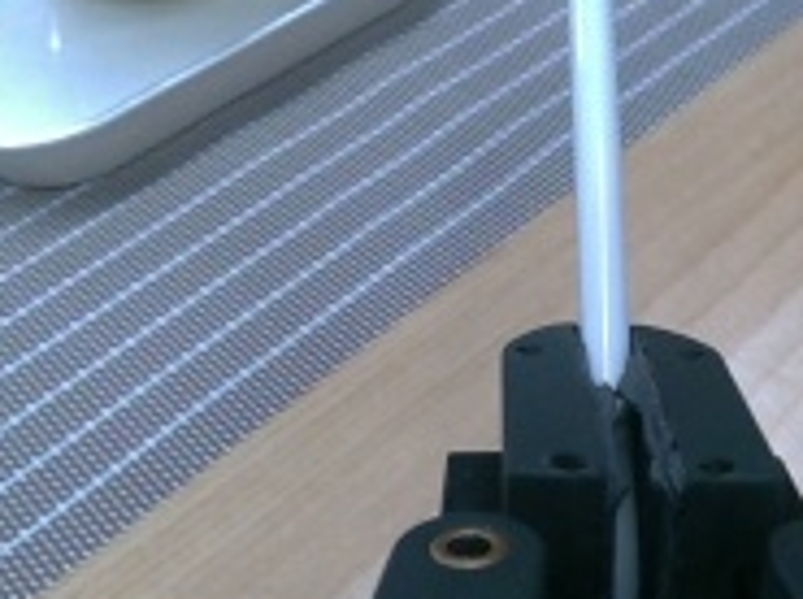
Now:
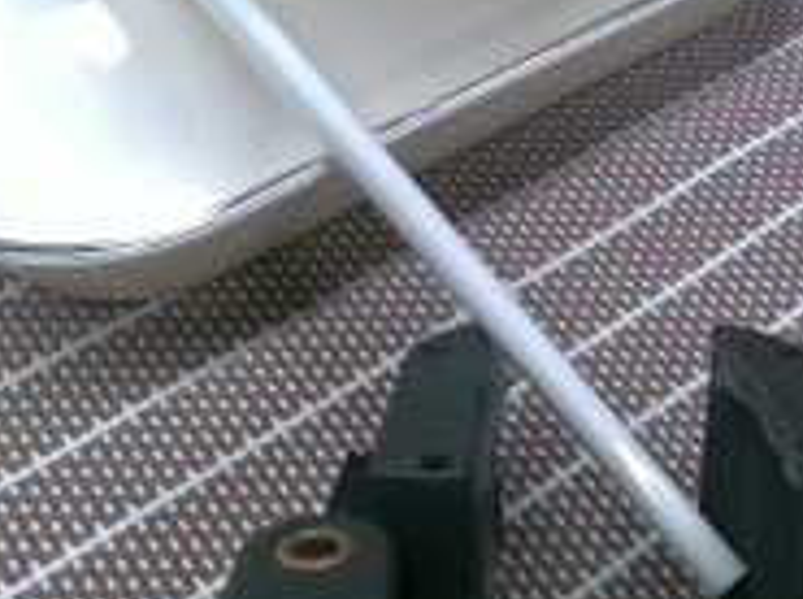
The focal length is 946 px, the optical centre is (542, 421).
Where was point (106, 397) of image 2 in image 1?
[62, 228]
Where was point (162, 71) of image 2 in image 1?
[77, 80]
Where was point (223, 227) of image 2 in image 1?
[109, 123]
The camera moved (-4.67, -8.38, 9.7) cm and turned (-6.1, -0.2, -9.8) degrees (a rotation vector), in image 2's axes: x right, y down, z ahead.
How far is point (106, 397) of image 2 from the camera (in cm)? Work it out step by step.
Match in image 1: (62, 228)
Lens distortion: small
Corrected for the turn = (62, 228) rotated by (6.1, 0.2, 9.8) degrees = (100, 39)
Parallax in y = 39 − 397 = -358 px
Pixels from centre = 39 − 421 = -382 px
Depth = (focal length × move down − pixels from centre × move ahead) ÷ parallax = (946 × (-8.38) − (-382) × 9.7) ÷ (-358) = (-7927.48 − (-3705.4)) ÷ (-358) = -4222.08 ÷ (-358) = 11.8 cm
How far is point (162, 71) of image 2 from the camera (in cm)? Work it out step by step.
Match in image 1: (77, 80)
Lens distortion: small
Corrected for the turn = (77, 80) rotated by (6.1, 0.2, 9.8) degrees = (135, -117)
Parallax in y = -117 − 71 = -188 px
Pixels from centre = -117 − 421 = -538 px
Depth = (focal length × move down − pixels from centre × move ahead) ÷ parallax = (946 × (-8.38) − (-538) × 9.7) ÷ (-188) = (-7927.48 − (-5218.6)) ÷ (-188) = -2708.88 ÷ (-188) = 14.4 cm
